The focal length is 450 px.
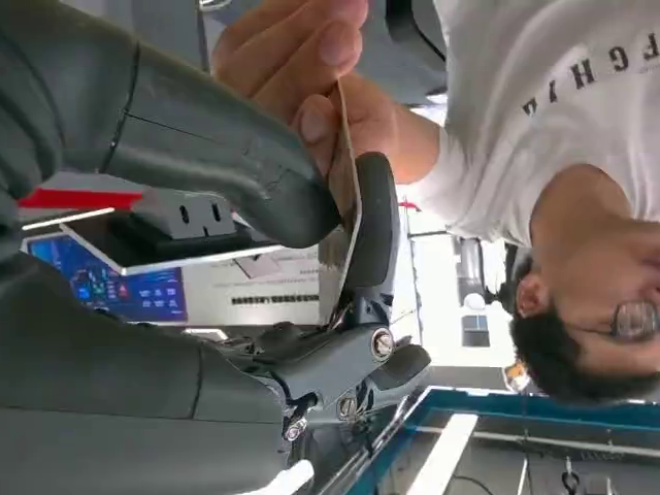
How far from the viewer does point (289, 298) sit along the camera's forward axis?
15.507ft

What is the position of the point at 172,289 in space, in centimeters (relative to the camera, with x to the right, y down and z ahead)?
(-165.6, 44.1, 469.9)

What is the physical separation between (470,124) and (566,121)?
12.7 cm

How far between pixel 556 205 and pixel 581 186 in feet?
0.125

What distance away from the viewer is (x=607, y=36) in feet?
1.909

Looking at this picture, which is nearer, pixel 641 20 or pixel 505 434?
pixel 641 20

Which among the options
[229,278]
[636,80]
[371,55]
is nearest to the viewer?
[636,80]

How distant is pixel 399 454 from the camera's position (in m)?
2.911

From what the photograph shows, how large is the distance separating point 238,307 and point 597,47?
4.545m

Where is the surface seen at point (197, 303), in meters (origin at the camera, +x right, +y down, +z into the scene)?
(-1.456, 0.619, 4.905)

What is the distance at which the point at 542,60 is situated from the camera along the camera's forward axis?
602 millimetres

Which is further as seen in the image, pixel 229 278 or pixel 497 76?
pixel 229 278

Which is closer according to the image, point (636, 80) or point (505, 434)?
point (636, 80)

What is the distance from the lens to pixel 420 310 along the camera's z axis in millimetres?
5151

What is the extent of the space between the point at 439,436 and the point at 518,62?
2.935 m

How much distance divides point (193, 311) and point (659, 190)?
4.810m

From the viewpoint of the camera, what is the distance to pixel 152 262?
0.970 metres

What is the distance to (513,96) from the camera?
61.9 centimetres

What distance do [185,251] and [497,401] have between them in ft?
10.102

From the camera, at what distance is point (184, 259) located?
1.018 m

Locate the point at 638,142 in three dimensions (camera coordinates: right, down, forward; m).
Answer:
(0.398, -0.135, 0.569)

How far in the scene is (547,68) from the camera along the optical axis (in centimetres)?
60.2

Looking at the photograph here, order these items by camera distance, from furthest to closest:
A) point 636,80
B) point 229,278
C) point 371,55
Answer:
point 229,278 → point 371,55 → point 636,80
